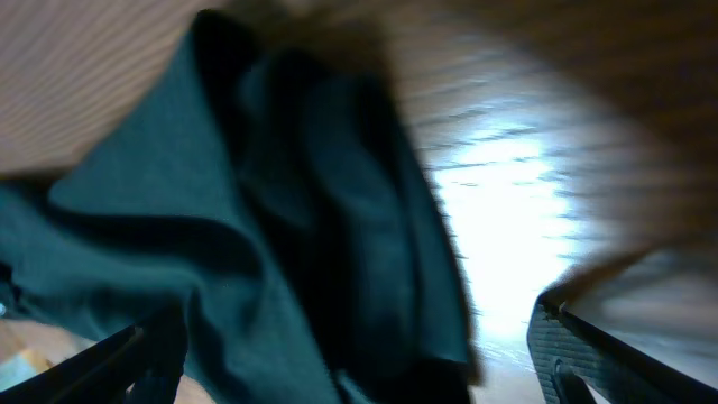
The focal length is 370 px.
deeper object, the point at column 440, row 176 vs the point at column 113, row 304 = point at column 113, row 304
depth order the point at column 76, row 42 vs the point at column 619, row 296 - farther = point at column 76, row 42
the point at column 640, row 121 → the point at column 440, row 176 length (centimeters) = 4.0
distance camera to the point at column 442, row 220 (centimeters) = 9.6
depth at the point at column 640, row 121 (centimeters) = 6.5
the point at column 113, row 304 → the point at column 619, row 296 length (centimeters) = 23.7
